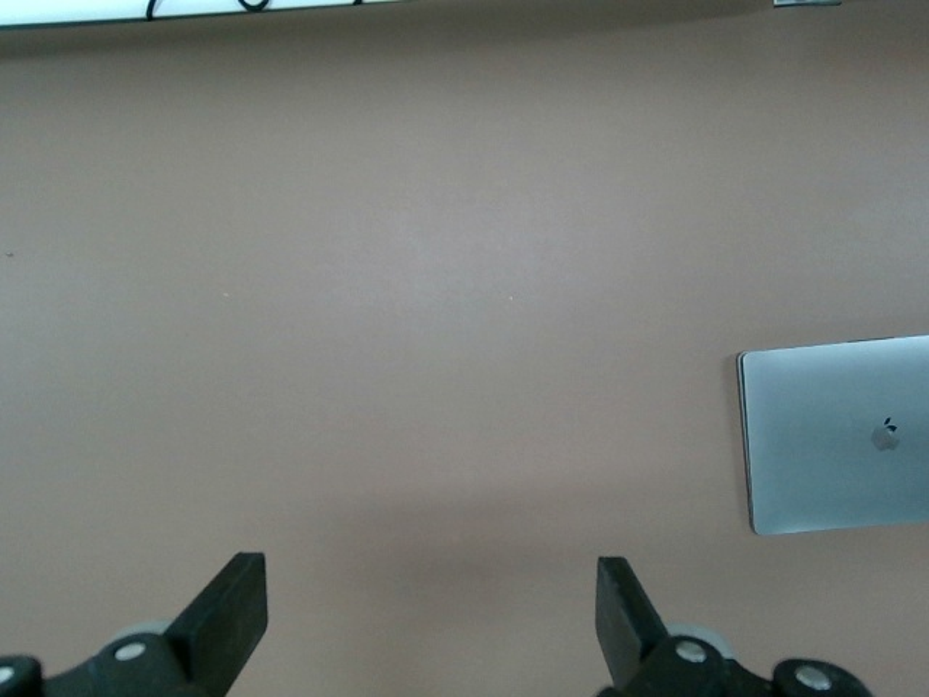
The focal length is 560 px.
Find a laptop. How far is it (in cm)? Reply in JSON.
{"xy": [836, 413], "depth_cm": 63.2}
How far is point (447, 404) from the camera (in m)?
0.65
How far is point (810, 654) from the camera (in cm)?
63.8
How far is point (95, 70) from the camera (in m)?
0.65
